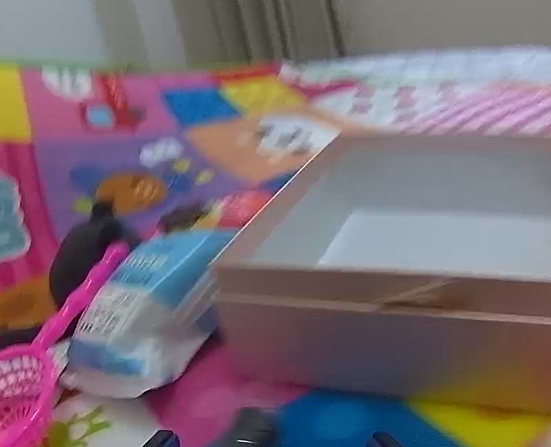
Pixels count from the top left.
which one is more distant pixel x=228, y=116 or pixel x=415, y=327 -> Pixel x=228, y=116
How much larger is the depth of pixel x=540, y=89 than that of pixel x=156, y=324, in cm? -> 34.7 cm
What is the depth value of pixel x=445, y=365, in cm? -> 19.9 cm
How far off is pixel x=2, y=127 from whoever took this picture, in cm? -> 51.3 cm
Say the depth of pixel x=507, y=96. [cm] -> 59.5 cm
How far off is pixel x=540, y=89 from pixel x=415, y=327, in cm? -> 54.0 cm
